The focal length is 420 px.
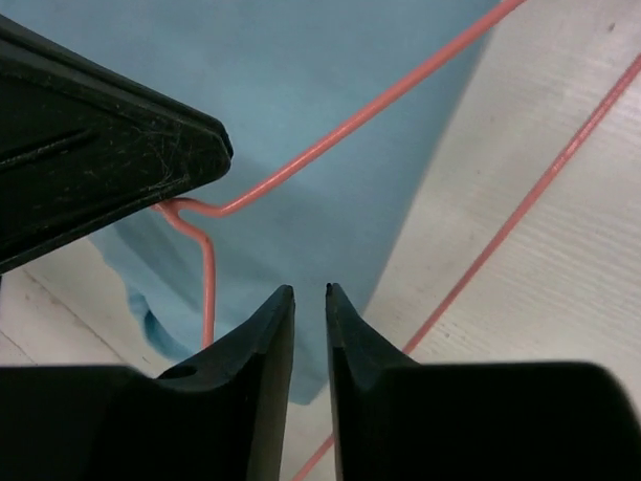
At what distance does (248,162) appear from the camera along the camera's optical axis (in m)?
0.284

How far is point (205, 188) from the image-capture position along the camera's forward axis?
302mm

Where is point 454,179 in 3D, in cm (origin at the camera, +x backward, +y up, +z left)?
(-23.2, 3.4, -7.5)

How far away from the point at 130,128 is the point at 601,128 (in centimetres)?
20.8

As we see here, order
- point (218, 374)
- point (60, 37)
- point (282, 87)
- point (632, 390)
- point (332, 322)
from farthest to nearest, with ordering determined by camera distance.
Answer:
point (60, 37)
point (282, 87)
point (632, 390)
point (332, 322)
point (218, 374)

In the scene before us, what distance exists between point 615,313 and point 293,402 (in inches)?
8.36

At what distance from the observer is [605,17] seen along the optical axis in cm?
19.1

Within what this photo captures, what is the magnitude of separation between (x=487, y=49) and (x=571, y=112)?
53 mm

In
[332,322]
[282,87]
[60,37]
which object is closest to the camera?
[332,322]

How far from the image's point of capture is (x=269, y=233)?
286mm

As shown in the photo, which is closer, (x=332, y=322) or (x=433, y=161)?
(x=332, y=322)

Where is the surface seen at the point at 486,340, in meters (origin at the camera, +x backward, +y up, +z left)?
(-0.236, -0.057, -0.095)

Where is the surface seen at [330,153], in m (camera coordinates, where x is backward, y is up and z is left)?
(-0.257, 0.054, -0.006)

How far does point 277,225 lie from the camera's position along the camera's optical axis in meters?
0.282

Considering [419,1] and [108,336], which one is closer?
[419,1]

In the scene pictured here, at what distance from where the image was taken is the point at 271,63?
27.0 cm

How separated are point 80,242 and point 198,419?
1.355 ft

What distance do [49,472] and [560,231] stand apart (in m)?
0.233

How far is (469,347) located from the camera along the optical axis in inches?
9.47

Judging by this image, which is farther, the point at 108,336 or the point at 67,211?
the point at 108,336

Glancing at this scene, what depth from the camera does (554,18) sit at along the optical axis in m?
0.200

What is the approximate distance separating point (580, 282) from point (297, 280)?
16.5cm

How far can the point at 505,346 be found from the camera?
9.11 inches
